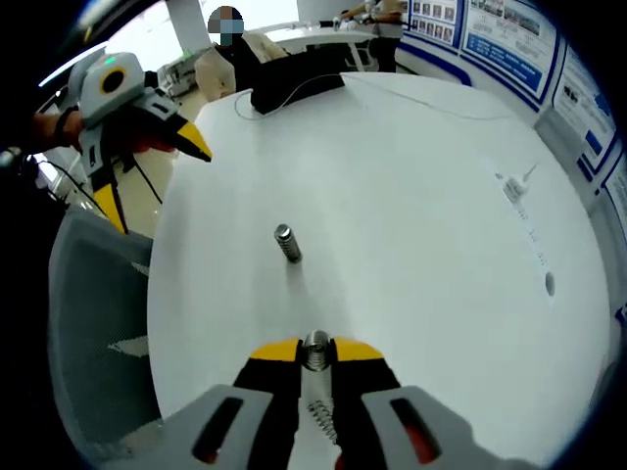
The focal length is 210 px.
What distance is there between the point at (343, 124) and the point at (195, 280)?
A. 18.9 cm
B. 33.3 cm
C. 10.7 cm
B
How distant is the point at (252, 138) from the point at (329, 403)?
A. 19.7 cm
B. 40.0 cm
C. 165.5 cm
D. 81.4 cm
B
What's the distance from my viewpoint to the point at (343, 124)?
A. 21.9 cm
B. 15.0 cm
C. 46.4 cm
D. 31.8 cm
D
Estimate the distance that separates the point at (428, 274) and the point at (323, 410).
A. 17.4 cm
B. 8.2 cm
A
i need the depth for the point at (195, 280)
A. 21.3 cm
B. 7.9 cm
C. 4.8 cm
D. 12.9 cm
A
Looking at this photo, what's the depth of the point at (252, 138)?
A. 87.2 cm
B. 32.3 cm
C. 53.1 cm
B
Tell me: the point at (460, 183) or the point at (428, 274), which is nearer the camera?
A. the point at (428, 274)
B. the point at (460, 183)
A
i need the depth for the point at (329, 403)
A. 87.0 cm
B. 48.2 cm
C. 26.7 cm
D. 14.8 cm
D
